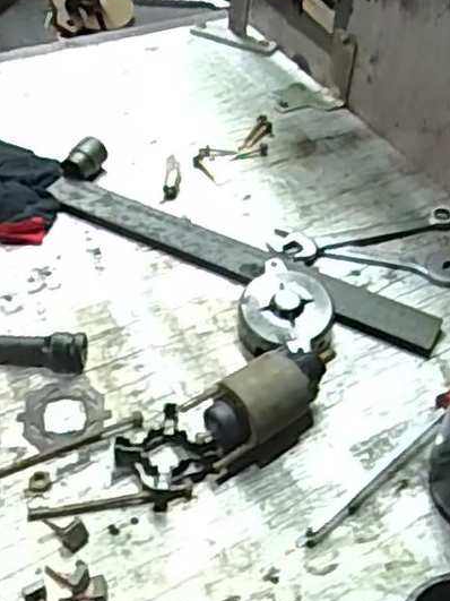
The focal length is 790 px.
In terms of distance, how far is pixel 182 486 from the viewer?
52.0cm

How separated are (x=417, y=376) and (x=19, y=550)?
12.16 inches

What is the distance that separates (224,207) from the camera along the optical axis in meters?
0.728

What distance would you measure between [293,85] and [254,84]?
0.145 feet

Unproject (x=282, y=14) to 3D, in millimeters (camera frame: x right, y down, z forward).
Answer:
(66, -332, 895)

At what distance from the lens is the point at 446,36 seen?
69.5 cm

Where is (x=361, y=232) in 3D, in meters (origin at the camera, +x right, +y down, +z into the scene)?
(0.124, -0.062, 0.707)

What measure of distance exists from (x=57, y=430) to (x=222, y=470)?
0.119m

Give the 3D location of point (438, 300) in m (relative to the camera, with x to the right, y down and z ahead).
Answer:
(0.180, 0.000, 0.661)

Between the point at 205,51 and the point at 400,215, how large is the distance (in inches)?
14.00

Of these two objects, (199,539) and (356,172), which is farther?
(356,172)

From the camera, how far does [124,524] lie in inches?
19.83

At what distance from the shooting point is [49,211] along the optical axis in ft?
2.306

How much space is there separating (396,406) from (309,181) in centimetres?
27.1

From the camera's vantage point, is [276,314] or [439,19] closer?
[276,314]

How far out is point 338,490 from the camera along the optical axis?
1.734 feet

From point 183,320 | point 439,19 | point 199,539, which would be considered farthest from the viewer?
point 439,19

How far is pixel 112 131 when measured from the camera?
80.0cm

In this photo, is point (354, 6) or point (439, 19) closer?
point (439, 19)

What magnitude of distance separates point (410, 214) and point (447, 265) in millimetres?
68

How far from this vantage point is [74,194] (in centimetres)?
71.7

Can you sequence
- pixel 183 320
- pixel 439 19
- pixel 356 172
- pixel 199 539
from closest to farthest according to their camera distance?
pixel 199 539 → pixel 183 320 → pixel 439 19 → pixel 356 172

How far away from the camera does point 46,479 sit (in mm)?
522
